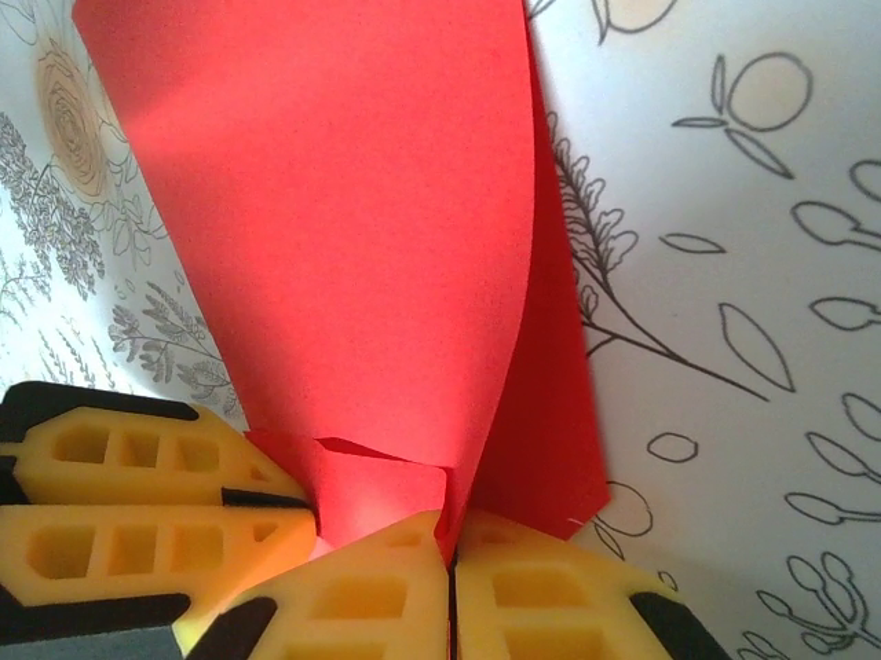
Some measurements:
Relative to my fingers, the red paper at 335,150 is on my left.
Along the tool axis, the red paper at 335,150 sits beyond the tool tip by 0.021 meters.
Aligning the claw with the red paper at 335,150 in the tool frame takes 0.019 meters to the left and 0.061 meters up.
